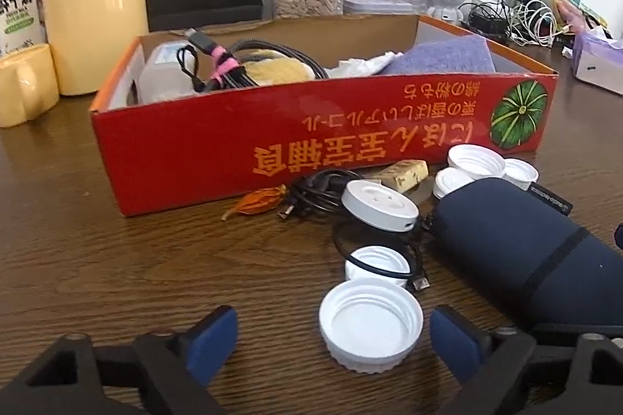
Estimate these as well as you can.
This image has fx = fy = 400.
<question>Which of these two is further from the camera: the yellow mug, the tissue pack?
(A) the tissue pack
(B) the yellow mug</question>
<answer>A</answer>
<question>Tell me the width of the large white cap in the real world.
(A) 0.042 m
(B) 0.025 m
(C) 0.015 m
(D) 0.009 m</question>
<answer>A</answer>
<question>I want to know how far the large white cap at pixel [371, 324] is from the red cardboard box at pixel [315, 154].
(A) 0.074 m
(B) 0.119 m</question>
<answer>B</answer>
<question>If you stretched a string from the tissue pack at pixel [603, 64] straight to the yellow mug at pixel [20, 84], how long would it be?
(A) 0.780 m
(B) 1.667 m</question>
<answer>A</answer>
